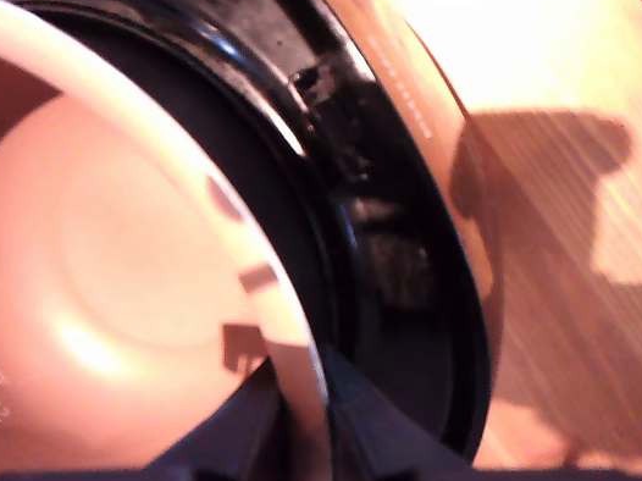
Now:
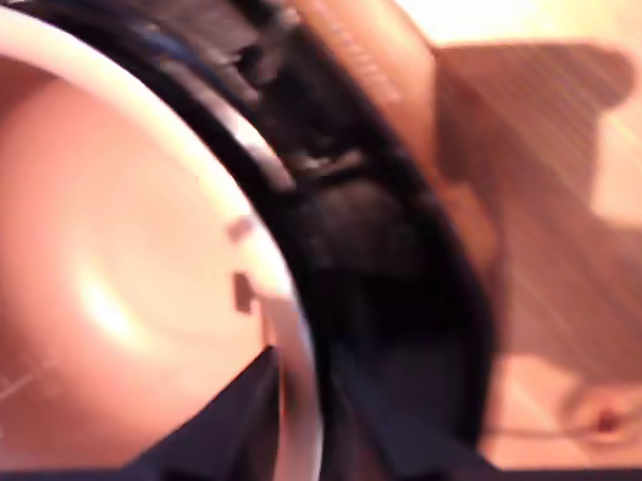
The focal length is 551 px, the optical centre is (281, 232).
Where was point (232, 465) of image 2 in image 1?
on the gripper
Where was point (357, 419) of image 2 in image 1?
on the gripper
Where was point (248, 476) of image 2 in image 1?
on the gripper
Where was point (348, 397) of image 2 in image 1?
on the gripper
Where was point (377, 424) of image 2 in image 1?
on the gripper
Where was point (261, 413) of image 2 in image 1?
on the gripper
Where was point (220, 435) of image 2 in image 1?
on the gripper
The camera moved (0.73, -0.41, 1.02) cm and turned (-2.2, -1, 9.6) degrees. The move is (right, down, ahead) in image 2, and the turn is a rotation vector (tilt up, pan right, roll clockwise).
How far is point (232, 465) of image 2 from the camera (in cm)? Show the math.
In image 1: it moves with the camera, so can't triangulate
Depth by eye ≈ 8.3 cm
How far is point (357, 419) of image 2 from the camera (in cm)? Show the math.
In image 1: it moves with the camera, so can't triangulate
Depth by eye ≈ 9.7 cm
